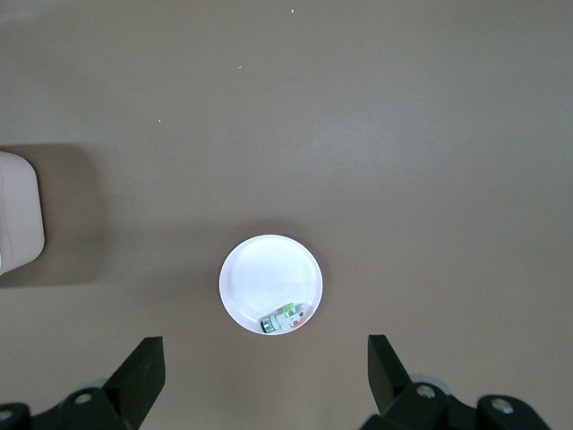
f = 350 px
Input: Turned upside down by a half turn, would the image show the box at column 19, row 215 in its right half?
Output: yes
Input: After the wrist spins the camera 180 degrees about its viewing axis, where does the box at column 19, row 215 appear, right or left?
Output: right
